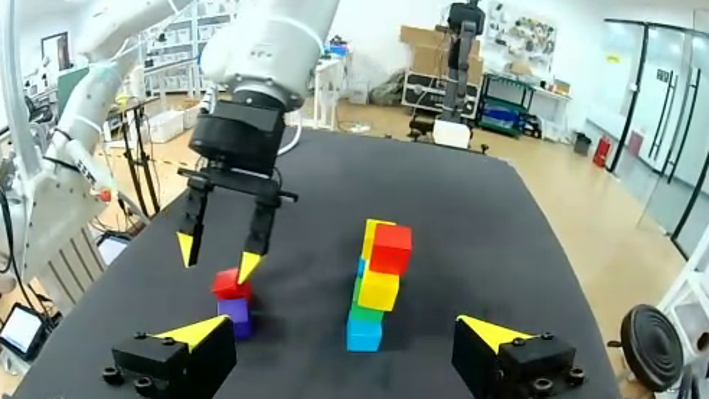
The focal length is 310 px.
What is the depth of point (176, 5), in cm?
49.0
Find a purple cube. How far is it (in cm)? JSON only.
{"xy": [232, 307], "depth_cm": 27.2}
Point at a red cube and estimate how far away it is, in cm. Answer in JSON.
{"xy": [392, 247], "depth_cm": 23.6}
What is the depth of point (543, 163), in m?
2.977
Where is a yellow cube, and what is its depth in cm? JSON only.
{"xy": [379, 290], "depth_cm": 24.3}
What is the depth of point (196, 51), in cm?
384.8
